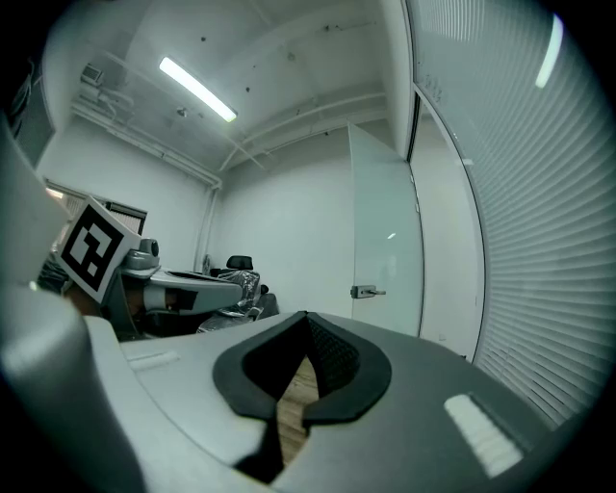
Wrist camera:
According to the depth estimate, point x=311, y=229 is 1.89 m from the camera.
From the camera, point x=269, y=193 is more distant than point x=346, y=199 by 0.50 m.
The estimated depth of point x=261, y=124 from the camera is 1.97 m.
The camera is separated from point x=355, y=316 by 0.72 m.
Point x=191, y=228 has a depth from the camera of 2.25 m.
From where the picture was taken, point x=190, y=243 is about 2.23 m away.
